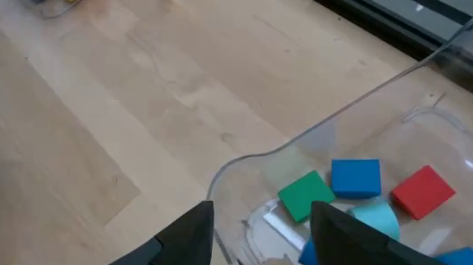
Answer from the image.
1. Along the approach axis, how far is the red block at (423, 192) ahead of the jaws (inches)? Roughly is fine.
4 in.
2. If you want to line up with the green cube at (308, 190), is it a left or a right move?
Right.
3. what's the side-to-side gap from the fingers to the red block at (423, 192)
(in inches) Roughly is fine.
Right: 5 in.
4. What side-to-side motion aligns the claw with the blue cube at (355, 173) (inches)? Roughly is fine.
Right: 3 in.
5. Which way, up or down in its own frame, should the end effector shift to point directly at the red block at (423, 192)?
Down.
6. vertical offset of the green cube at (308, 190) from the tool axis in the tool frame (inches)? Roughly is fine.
Down: 2 in.
